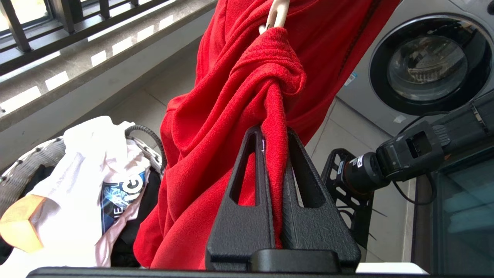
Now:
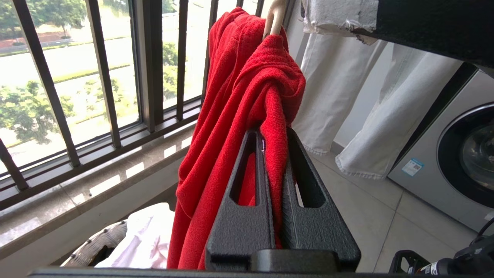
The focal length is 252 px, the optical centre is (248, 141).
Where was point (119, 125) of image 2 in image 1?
[21, 20]
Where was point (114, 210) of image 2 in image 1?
[41, 127]
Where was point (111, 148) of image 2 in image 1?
[17, 52]
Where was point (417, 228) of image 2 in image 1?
[343, 132]
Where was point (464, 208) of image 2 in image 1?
[381, 113]
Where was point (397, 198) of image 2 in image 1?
[330, 106]
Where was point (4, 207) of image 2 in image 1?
out of view
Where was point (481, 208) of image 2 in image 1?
[394, 113]
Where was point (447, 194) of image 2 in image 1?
[370, 102]
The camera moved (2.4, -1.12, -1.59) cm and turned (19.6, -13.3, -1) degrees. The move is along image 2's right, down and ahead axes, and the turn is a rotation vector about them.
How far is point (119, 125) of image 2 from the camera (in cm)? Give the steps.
Match in image 1: (21, 20)
Lens distortion: small
With the camera's turn undone = (21, 20) rotated by (-19.6, 13.3, 1) degrees = (125, 122)
Shift in x = 125 - 119 = 6 px, too small to triangulate
Depth by eye ≈ 87.8 cm
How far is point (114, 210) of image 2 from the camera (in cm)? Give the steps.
Match in image 1: (41, 127)
Lens distortion: small
With the camera's turn undone = (41, 127) rotated by (-19.6, 13.3, 1) degrees = (119, 208)
Shift in x = 119 - 114 = 5 px, too small to triangulate
Depth by eye ≈ 85.0 cm
